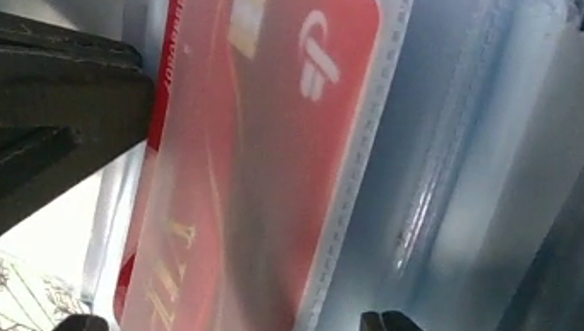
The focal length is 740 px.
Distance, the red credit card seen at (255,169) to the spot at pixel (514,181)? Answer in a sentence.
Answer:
In the real scene, the red credit card seen at (255,169) and the spot at pixel (514,181) are separated by 0.036 m, point to point.
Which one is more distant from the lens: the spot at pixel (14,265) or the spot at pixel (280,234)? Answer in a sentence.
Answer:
Between the spot at pixel (14,265) and the spot at pixel (280,234), the one lying at greater depth is the spot at pixel (14,265).
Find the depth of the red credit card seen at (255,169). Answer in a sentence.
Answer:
The depth of the red credit card seen at (255,169) is 0.109 m.
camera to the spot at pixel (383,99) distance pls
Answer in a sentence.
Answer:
The spot at pixel (383,99) is at a depth of 0.092 m.
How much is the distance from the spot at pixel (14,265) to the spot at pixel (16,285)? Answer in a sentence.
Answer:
The segment joining the spot at pixel (14,265) and the spot at pixel (16,285) has a length of 0.006 m.
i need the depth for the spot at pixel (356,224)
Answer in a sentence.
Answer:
The depth at the spot at pixel (356,224) is 0.103 m.
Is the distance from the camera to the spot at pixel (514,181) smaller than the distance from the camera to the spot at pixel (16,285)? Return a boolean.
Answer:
True
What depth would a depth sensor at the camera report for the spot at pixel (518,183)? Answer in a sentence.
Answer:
In this image, the depth of the spot at pixel (518,183) is roughly 0.099 m.
